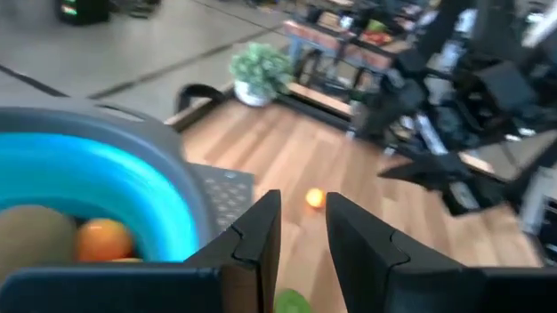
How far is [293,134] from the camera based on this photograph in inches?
26.68

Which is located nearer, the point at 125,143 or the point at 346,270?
the point at 346,270

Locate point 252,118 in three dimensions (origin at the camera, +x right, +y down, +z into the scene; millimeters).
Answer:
(-62, -89, 682)

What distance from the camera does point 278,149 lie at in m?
0.610

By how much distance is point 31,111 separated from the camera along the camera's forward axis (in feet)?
0.568

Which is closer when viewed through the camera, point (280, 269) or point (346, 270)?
point (346, 270)

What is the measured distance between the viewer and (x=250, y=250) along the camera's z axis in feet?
0.208

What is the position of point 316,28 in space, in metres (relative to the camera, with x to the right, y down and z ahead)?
(0.224, -0.761, 1.704)

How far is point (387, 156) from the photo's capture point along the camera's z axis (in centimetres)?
71.9

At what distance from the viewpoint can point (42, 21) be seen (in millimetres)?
2836

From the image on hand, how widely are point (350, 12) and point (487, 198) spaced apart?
5.275 ft

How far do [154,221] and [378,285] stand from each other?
0.512 feet

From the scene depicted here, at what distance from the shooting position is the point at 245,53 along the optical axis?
663mm

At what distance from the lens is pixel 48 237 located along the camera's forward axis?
0.154m

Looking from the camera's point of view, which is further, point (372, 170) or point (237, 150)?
point (372, 170)

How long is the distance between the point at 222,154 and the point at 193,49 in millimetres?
3199

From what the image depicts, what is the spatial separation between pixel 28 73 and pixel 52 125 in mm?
2642

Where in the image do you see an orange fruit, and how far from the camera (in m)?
(102, 238), 0.178 m
